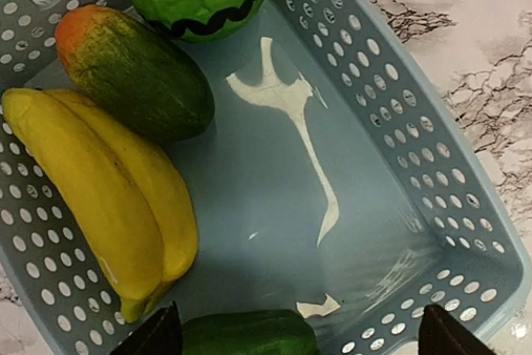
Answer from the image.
Only counting the approach direction, the banana at pixel 106,202 is forward of the fingertip plane by 59 mm.
To grasp the basket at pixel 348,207, the jaws have to slide right.
The horizontal and vertical correction to target the banana at pixel 106,202 is 89 mm left and 2 mm up.
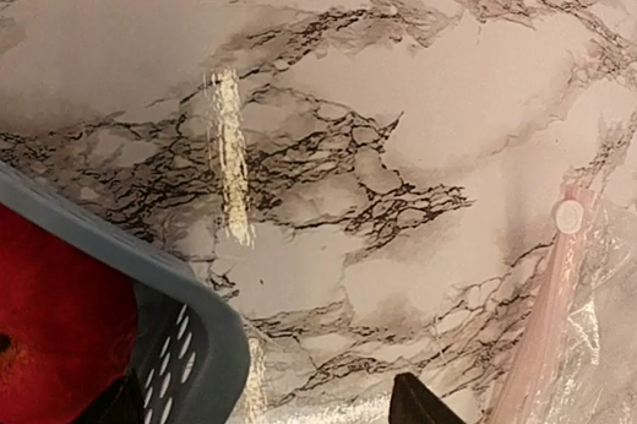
To grasp the basket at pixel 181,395, the jaws have to slide left.
